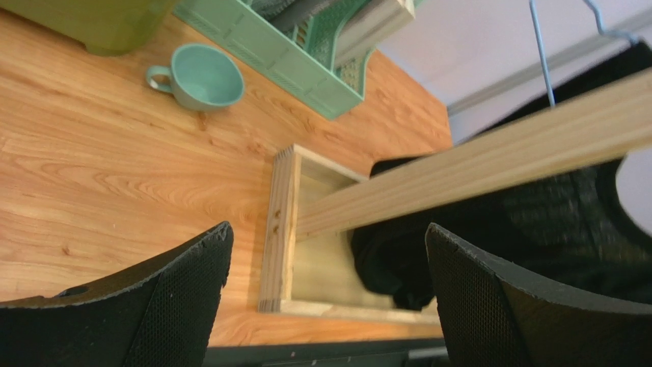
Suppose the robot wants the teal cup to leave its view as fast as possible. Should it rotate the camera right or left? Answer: right
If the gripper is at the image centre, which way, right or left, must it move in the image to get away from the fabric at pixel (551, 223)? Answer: left
